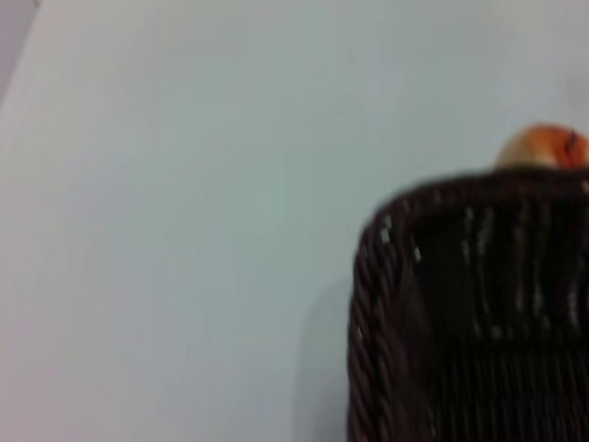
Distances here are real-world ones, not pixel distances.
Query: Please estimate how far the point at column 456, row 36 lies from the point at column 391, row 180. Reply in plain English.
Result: Somewhere around 13.3 cm.
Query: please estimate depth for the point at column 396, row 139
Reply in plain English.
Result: Maybe 45.1 cm.
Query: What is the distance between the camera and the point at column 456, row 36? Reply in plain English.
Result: Maybe 49.2 cm.
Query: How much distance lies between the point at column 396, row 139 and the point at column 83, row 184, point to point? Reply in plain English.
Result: The distance is about 21.3 cm.
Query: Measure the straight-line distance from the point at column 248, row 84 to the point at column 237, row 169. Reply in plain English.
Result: They're about 7.5 cm apart.
